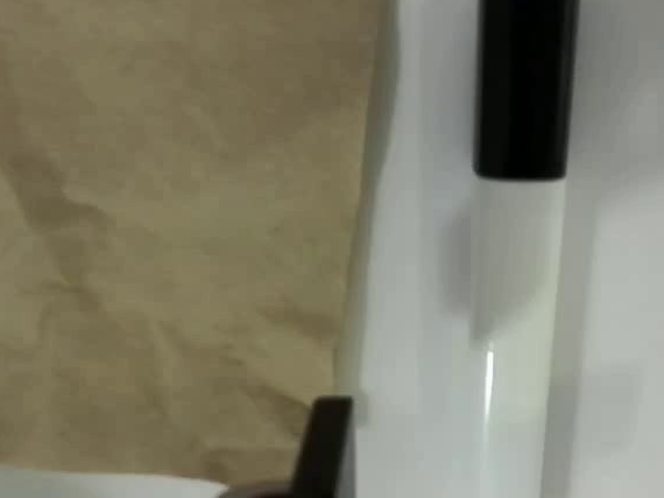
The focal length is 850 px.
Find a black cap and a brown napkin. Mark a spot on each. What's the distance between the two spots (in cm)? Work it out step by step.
Black cap: pixel (531, 5), depth ≈ 15.0 cm
Brown napkin: pixel (91, 69), depth ≈ 15.5 cm
Gap in the image plane ≈ 8.0 cm
Depth gap = 15.5 − 15.0 = 0.5 cm
Distance = √(gap in the image plane² + depth gap²) = √(8.0² + 0.5²) = 8.0 cm
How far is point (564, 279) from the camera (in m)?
0.183
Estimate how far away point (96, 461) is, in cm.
18.4
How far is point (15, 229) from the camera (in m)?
0.165
